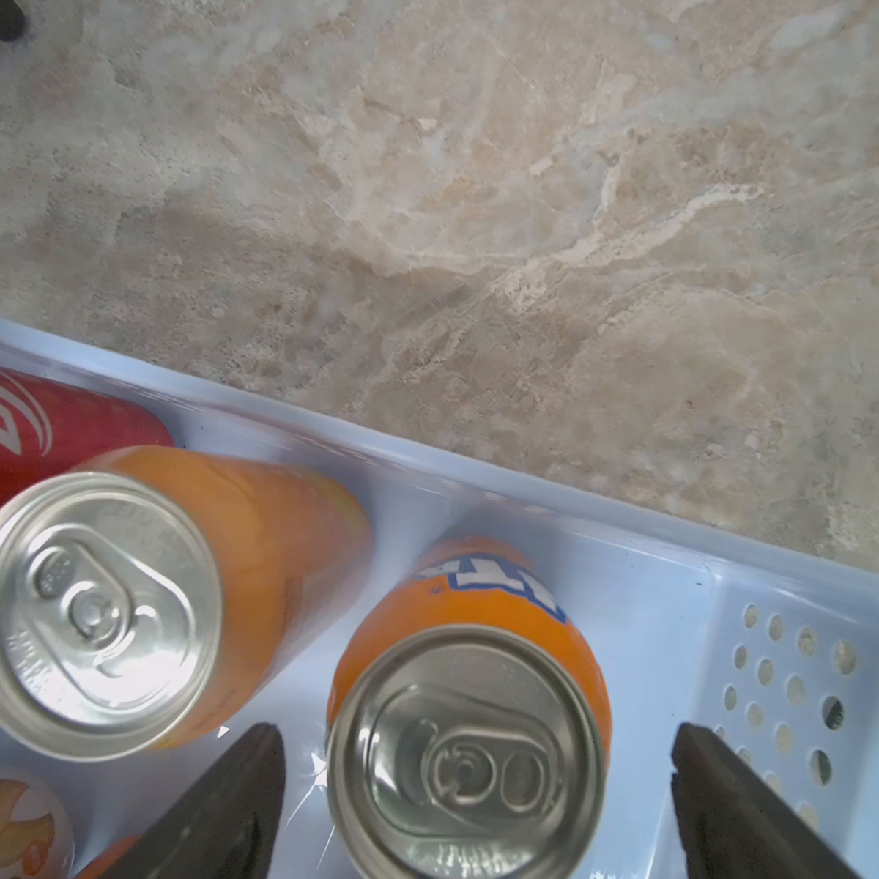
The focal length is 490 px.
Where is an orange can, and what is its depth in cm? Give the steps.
Pixel: (153, 578)
Endpoints: (101, 455), (224, 721)
Size in the image = sqrt((224 - 101)**2 + (721 - 455)**2) = 293 px
Real size ~ 6.0 cm
Depth = focal length * real size / size in the image = 490 * 6.0 / 293 = 10.0 cm
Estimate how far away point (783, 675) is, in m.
0.162
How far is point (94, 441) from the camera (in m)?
0.168
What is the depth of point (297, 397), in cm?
22.1
